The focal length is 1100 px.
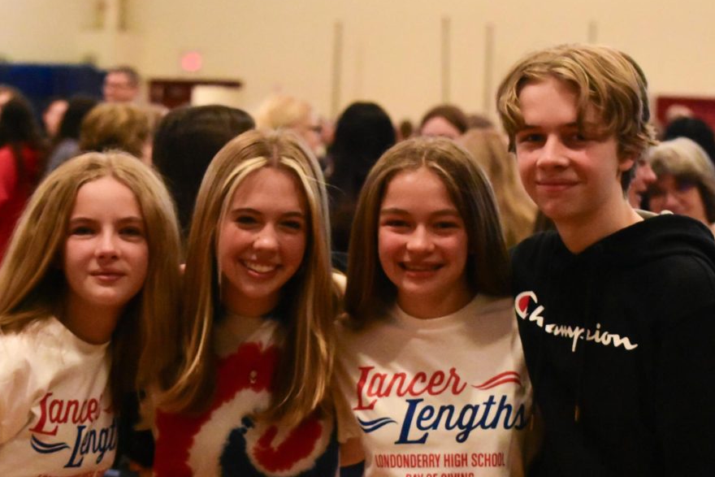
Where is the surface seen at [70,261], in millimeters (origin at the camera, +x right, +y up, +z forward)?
(-519, -41, 1979)

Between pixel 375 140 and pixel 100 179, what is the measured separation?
2.06m

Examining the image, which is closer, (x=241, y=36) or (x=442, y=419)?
(x=442, y=419)

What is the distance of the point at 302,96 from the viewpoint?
14858 mm

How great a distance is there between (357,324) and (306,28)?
42.8 ft

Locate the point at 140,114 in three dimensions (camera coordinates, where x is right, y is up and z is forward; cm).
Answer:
(-79, 45, 402)

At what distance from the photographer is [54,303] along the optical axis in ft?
6.63

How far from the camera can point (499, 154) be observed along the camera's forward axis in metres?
3.81

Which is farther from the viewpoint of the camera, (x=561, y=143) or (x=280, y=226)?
(x=280, y=226)

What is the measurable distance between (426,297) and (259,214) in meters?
0.35

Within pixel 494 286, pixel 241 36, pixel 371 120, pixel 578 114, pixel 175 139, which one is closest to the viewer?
pixel 578 114

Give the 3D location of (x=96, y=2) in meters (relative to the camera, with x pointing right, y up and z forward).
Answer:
(-3.63, 3.28, 15.30)

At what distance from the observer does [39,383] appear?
1.90 meters

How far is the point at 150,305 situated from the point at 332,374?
363mm

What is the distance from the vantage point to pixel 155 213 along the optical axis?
2.03 meters

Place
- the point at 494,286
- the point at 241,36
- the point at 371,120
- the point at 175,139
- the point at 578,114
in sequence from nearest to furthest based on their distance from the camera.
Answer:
the point at 578,114 → the point at 494,286 → the point at 175,139 → the point at 371,120 → the point at 241,36

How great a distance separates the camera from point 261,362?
2.08 metres

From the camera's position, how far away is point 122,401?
80.7 inches

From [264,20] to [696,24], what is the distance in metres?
5.56

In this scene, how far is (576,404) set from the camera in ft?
5.64

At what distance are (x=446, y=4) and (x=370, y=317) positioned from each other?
12.8 metres

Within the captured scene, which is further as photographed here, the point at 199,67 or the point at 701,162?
the point at 199,67

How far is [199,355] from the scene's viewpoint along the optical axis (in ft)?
6.54
